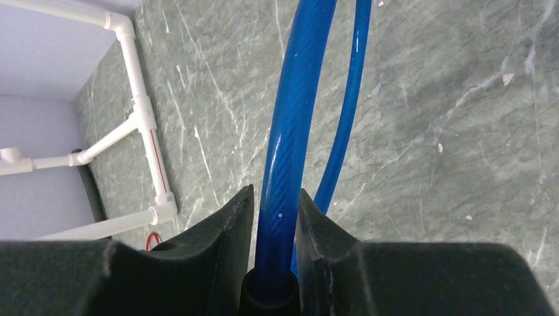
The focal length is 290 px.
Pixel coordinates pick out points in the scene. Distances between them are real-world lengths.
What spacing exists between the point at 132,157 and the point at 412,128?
58.6cm

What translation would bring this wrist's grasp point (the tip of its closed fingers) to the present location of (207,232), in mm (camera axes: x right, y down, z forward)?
(-17, 4, -65)

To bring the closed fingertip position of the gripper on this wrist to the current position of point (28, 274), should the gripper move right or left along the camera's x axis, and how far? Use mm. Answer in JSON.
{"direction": "left", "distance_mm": 23}

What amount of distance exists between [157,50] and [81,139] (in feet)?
1.54

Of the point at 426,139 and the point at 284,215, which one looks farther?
the point at 426,139

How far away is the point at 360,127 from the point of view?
1.022ft

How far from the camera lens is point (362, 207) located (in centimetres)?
31.9

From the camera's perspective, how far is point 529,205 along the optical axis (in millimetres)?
232

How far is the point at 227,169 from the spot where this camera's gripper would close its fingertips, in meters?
0.31

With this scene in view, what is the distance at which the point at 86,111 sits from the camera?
2.520 feet

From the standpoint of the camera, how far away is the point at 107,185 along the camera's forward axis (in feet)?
2.41

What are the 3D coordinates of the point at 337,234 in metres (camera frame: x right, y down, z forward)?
(0.015, 0.023, 0.084)

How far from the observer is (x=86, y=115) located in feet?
2.52

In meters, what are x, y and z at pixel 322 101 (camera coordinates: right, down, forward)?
(0.044, -0.065, 0.336)

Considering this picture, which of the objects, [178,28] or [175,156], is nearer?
[178,28]

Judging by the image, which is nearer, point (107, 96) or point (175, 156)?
point (175, 156)

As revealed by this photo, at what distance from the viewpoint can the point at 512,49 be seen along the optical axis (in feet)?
0.75

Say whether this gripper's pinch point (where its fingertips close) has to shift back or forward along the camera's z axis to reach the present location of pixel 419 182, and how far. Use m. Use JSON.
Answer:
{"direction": "forward", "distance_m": 0.132}

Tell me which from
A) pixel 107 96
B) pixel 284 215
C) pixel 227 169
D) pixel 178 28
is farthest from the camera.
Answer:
pixel 107 96

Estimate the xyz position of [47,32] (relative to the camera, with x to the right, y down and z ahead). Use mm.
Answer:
(-462, -242, 551)

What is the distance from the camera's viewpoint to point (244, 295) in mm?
107

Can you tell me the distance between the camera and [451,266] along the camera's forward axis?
3.2cm

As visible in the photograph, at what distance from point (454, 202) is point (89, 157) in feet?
2.66

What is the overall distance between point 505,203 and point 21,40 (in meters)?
0.82

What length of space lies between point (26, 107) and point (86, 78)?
18.5 centimetres

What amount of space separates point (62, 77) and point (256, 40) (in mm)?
609

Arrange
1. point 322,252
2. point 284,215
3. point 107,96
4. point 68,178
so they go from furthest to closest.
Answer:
point 68,178
point 107,96
point 284,215
point 322,252
